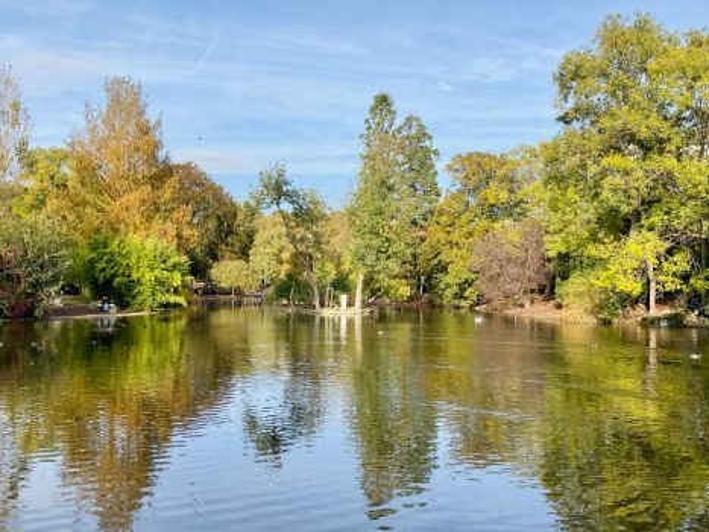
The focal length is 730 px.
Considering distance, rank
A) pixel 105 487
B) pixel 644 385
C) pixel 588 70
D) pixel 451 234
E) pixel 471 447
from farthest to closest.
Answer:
pixel 451 234 → pixel 588 70 → pixel 644 385 → pixel 471 447 → pixel 105 487

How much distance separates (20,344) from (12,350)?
2.11m

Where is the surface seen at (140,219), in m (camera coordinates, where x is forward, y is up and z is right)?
(51.47, 3.27, -15.11)

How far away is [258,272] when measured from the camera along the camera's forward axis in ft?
240

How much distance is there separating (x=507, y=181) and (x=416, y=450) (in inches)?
2200

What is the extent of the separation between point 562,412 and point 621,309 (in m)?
31.5

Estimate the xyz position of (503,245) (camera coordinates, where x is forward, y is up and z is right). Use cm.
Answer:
(5700, 158, 1146)

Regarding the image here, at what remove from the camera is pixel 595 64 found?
42.5 m

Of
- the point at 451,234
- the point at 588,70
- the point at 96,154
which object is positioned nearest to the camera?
the point at 588,70

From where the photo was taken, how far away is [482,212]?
67.3 m

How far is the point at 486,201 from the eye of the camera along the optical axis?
6642 centimetres

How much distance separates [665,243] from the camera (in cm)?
3856

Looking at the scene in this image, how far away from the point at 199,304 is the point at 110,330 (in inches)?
1356

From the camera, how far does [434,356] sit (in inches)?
958

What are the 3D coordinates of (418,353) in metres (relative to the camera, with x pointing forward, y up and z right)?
(25.10, -2.97, 2.17)

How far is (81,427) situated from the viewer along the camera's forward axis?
12.8m

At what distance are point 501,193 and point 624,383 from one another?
43.2 metres

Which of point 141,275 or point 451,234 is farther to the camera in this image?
point 451,234

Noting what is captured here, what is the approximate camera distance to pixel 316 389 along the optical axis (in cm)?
1739

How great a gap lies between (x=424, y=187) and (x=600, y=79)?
105ft

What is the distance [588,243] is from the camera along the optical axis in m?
44.6

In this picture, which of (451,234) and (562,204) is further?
(451,234)

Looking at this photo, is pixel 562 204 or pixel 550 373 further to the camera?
pixel 562 204
